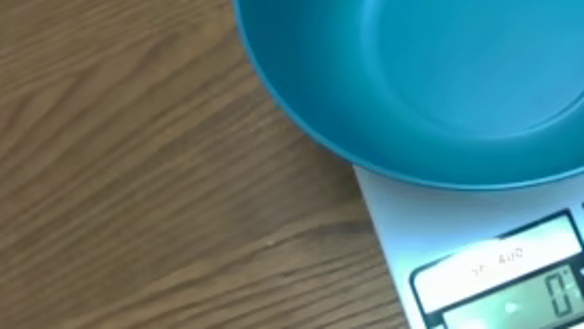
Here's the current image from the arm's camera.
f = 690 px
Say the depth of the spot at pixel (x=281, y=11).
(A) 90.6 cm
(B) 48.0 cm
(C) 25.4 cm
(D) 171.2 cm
C
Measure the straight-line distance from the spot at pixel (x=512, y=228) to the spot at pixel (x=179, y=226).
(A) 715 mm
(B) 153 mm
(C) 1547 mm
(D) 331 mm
B
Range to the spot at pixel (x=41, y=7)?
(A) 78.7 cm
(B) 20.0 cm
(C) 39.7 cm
C
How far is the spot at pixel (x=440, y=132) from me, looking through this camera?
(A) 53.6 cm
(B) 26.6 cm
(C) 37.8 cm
B
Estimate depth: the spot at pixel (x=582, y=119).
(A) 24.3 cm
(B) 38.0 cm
A
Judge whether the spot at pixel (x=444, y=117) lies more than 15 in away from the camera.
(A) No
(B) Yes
A
